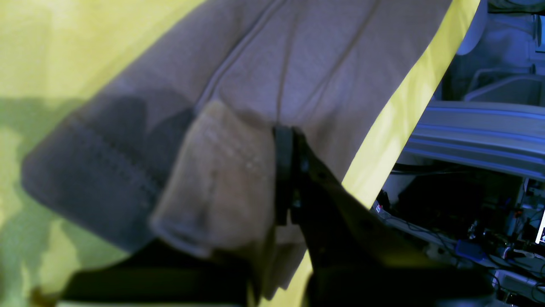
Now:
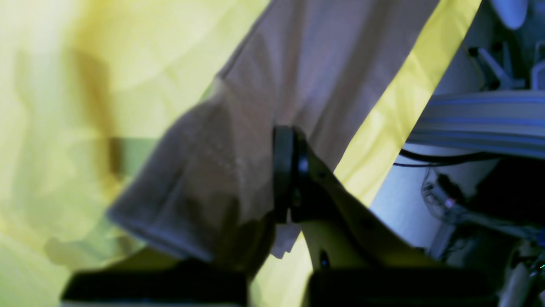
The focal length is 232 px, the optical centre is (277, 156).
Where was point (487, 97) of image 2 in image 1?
[473, 108]
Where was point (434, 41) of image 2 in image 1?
[444, 35]
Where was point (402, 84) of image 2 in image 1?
[415, 76]
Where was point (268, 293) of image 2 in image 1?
out of view
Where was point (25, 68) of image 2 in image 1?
out of view
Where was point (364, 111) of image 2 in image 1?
[382, 98]
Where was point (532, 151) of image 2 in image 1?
[512, 167]
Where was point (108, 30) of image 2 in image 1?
out of view
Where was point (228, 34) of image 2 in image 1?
out of view
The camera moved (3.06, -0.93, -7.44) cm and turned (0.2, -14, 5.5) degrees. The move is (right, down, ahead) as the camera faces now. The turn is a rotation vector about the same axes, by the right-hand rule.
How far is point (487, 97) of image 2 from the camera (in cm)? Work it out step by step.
In image 1: (473, 108)
Lens distortion: small
Without the rotation = (473, 108) rotated by (-0.2, 14, -5.5) degrees = (590, 67)
Shift in x = 590 - 487 = 103 px
Pixels from centre = 590 - 277 = 313 px
Depth = (focal length * move right - pixels from centre * move ahead) / shift = (232 * 3.06 - 313 * (-7.44)) / 103 = (709.92 - (-2328.72)) / 103 = 3038.64 / 103 = 29.5 cm
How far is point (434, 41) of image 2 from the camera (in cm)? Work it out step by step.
In image 1: (444, 35)
Lens distortion: small
Without the rotation = (444, 35) rotated by (-0.2, 14, -5.5) degrees = (533, -16)
Shift in x = 533 - 434 = 99 px
Pixels from centre = 533 - 277 = 256 px
Depth = (focal length * move right - pixels from centre * move ahead) / shift = (232 * 3.06 - 256 * (-7.44)) / 99 = (709.92 - (-1904.64)) / 99 = 2614.56 / 99 = 26.4 cm
